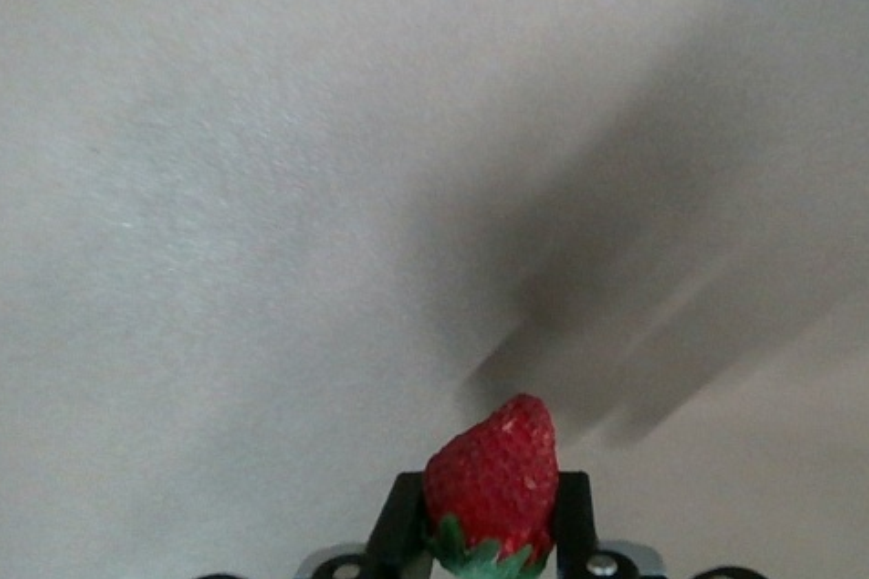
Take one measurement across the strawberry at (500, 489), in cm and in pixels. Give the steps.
Physical size ≈ 2.8 cm
Endpoints: (424, 489), (555, 489)
Size in pixels = 555 − 424 = 131 px
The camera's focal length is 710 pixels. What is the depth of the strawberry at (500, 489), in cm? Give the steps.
Depth = focal length × physical size / size in pixels = 710 × 2.8 / 131 = 15.2 cm
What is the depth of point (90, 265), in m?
0.166
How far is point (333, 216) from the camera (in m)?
0.157
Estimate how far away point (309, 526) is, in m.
0.197
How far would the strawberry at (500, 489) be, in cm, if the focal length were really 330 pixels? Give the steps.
Depth = focal length × physical size / size in pixels = 330 × 2.8 / 131 = 7.1 cm
